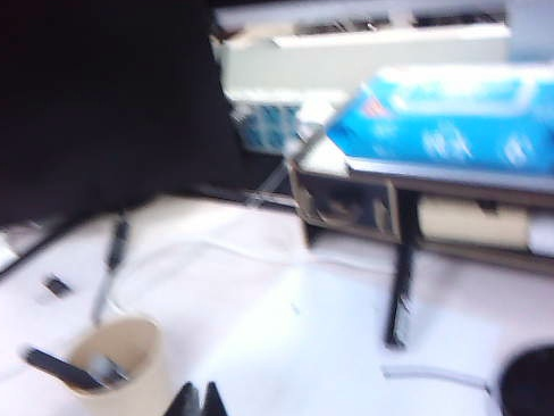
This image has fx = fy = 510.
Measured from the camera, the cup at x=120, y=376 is 14 inches away.
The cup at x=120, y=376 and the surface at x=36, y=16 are 15 inches apart.
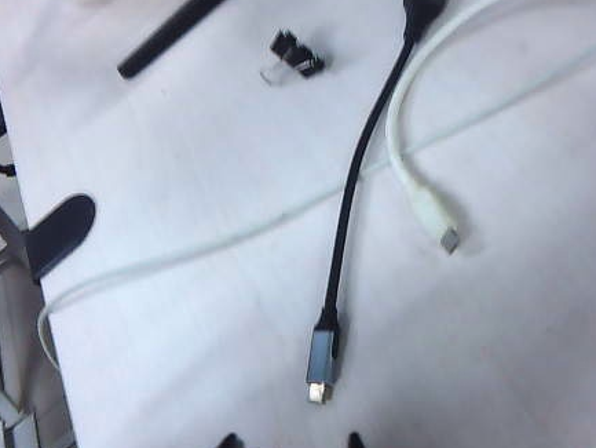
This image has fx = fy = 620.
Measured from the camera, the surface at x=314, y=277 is 11 inches away.
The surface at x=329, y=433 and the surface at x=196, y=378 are 3 inches apart.
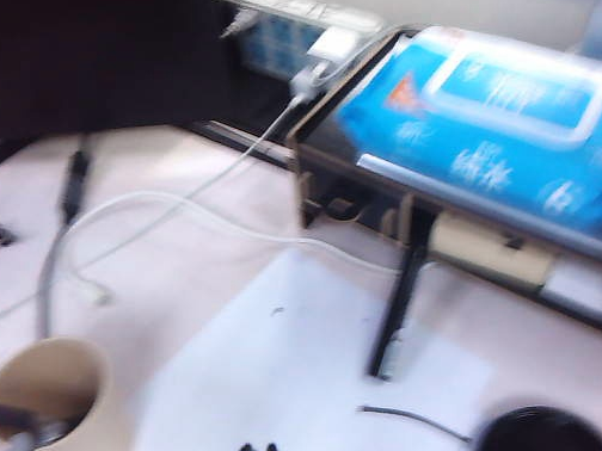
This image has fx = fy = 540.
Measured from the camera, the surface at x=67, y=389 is 15 inches away.
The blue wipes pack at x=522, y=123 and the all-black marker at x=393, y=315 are 7 inches apart.
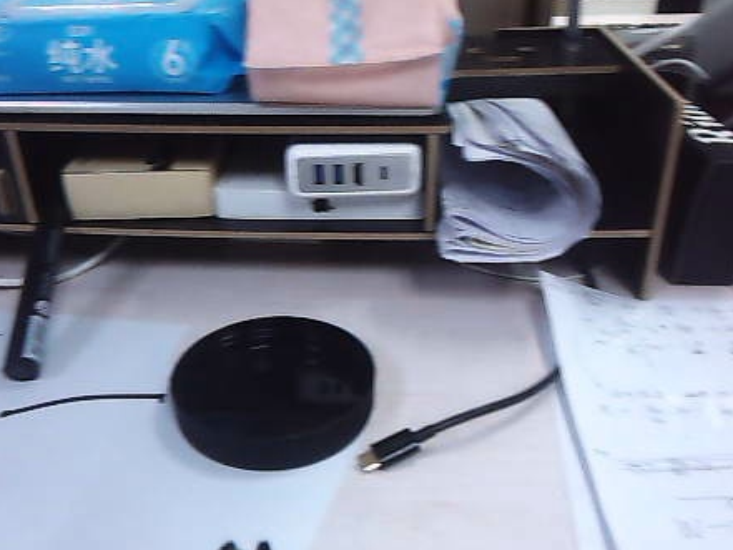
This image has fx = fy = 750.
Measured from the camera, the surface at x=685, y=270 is 19 inches away.
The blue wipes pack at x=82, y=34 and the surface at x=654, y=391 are 14 inches apart.
